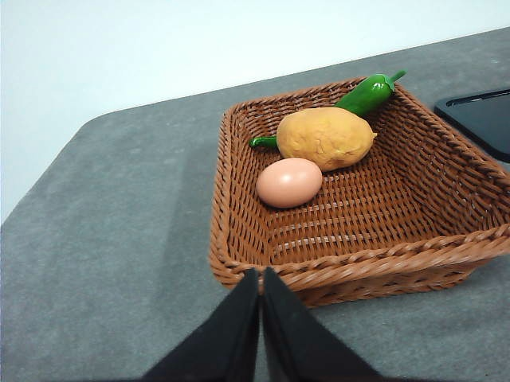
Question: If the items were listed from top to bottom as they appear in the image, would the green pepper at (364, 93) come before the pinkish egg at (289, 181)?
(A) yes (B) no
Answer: A

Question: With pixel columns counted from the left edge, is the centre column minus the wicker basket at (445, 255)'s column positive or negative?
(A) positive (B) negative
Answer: B

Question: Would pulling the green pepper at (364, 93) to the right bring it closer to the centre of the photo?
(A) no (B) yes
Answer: A

